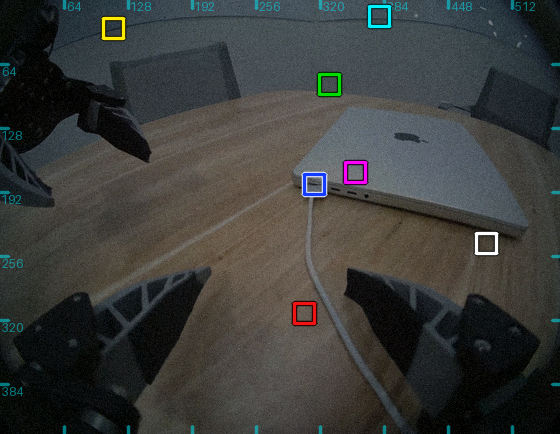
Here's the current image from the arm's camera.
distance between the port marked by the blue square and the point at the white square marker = 15.2 cm.
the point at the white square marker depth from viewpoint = 14.0 cm.
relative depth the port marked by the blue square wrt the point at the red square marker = 8.5 cm.
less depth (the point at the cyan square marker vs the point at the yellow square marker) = The point at the yellow square marker.
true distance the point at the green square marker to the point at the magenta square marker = 265.3 cm.
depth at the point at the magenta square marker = 20.1 cm.
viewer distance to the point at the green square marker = 235.7 cm.
